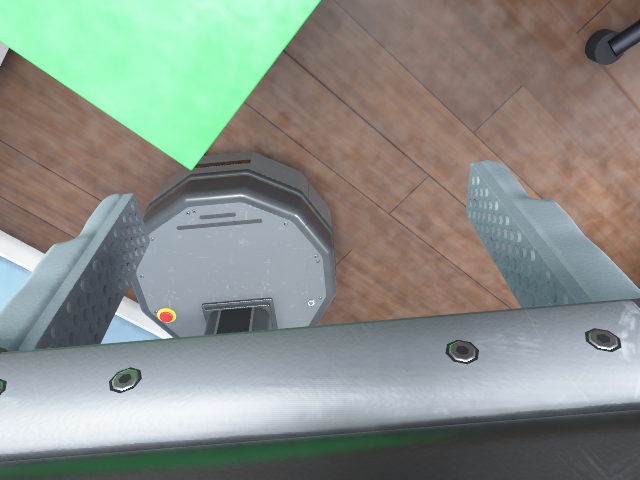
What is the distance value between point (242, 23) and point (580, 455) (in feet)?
1.516

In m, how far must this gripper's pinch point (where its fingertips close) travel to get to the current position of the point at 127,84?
0.385

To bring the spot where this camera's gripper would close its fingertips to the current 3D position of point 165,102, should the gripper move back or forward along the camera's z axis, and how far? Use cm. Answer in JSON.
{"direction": "forward", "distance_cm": 31.8}

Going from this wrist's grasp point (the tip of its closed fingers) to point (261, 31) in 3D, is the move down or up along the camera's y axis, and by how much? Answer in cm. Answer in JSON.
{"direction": "up", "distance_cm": 18.3}

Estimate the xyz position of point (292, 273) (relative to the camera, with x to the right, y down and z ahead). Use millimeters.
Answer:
(-67, 82, 1172)

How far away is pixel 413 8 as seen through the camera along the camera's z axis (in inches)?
43.32

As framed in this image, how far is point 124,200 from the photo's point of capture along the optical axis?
0.505ft

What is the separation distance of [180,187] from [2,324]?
1052 mm

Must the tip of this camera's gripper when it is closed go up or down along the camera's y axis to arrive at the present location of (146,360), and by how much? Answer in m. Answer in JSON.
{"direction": "down", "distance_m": 0.031}

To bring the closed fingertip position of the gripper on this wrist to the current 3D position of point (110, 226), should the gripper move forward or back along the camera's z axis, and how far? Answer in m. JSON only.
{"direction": "back", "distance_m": 0.023}

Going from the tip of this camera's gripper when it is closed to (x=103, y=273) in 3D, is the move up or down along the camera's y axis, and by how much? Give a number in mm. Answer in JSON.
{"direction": "down", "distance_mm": 22}

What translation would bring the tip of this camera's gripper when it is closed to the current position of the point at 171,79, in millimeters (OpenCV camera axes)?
(-141, -145, 306)

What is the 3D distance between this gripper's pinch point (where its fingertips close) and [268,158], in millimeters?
1108

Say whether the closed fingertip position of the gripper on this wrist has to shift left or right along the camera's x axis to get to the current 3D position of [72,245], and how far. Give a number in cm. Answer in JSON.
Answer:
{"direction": "left", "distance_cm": 6.2}

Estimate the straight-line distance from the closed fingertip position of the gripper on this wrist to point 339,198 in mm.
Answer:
1202

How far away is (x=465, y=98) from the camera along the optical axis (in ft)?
3.995

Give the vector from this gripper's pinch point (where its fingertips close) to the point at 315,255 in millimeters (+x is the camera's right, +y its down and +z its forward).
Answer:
(-5, 50, 982)

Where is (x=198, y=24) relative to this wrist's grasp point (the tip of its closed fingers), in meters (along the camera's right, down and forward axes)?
(-0.108, -0.188, 0.281)

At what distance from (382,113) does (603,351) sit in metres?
1.217

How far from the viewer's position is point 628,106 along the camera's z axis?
1245 millimetres
